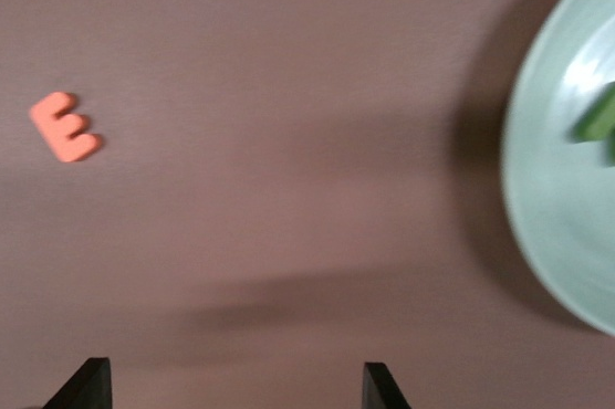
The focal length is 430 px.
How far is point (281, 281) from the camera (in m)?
0.229
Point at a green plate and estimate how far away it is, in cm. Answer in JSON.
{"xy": [556, 179], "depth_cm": 20.5}
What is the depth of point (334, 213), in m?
0.220
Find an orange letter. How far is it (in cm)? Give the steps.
Position in the image: (60, 129)
Edge pixels: (45, 97), (84, 157)
Apparent size = sqrt((84 - 45)**2 + (157 - 97)**2) = 72 px
Real size ~ 3.4 cm
Distance = focal length * real size / apparent size = 430 * 3.4 / 72 = 20.3 cm
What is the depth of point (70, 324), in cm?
24.0
